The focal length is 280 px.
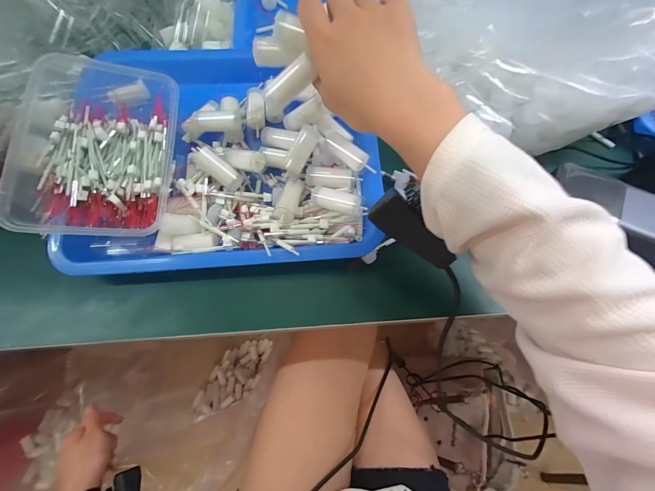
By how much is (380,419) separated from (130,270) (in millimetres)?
368

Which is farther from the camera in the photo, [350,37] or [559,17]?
[559,17]

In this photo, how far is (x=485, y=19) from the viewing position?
0.27 meters

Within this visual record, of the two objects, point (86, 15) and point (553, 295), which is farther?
point (86, 15)

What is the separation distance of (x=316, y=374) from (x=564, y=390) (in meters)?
0.30

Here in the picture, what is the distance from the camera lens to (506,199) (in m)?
0.14

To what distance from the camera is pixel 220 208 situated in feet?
0.94

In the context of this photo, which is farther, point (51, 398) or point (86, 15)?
point (51, 398)

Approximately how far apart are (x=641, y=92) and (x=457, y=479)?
760 mm

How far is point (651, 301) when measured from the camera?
135mm

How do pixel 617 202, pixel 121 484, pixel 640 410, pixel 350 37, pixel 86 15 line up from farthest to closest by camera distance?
pixel 86 15 > pixel 121 484 > pixel 617 202 > pixel 350 37 > pixel 640 410

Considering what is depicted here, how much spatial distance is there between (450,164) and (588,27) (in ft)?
0.78

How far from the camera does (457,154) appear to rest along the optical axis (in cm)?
15.7

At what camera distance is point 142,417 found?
817mm

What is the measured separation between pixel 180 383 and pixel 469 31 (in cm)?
106.2

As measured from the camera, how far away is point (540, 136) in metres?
0.29

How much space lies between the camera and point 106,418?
0.41 m

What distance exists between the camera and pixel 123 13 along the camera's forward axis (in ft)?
1.45

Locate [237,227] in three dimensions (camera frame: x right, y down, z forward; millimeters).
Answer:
(-93, -19, 284)

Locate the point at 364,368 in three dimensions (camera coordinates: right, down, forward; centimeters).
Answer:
(5.6, 18.5, 41.5)

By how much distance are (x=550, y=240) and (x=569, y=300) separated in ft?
0.10

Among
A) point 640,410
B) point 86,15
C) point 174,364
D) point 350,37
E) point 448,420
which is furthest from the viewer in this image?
point 174,364

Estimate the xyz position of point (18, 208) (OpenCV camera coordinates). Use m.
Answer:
(-0.255, -0.031, 0.228)
